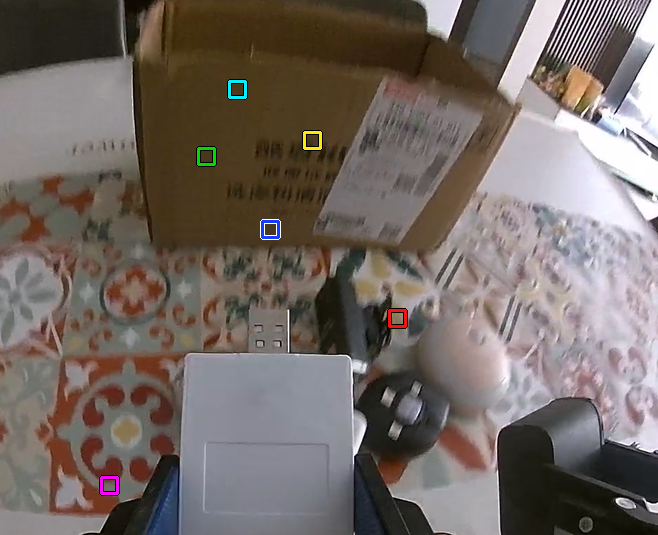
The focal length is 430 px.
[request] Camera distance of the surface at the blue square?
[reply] approx. 304 mm
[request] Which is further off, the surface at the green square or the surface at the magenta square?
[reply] the surface at the green square
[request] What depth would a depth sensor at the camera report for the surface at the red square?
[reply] approx. 309 mm
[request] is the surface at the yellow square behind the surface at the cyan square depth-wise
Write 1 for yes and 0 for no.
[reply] 1
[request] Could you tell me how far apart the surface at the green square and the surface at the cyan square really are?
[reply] approx. 49 mm
